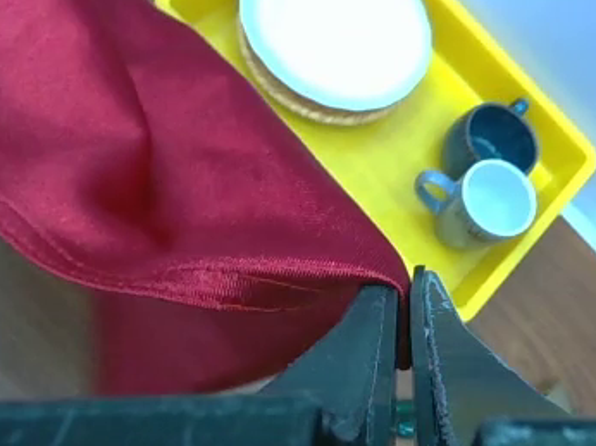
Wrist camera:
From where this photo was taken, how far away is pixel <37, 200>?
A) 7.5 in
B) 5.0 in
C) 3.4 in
A
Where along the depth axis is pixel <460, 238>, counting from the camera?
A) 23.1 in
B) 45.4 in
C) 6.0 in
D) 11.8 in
A
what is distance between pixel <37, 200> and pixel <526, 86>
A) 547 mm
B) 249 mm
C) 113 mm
A
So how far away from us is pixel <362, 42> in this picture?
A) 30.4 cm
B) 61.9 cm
B
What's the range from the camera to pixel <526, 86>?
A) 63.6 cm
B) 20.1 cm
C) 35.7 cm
A
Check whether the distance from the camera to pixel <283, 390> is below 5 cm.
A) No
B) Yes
A
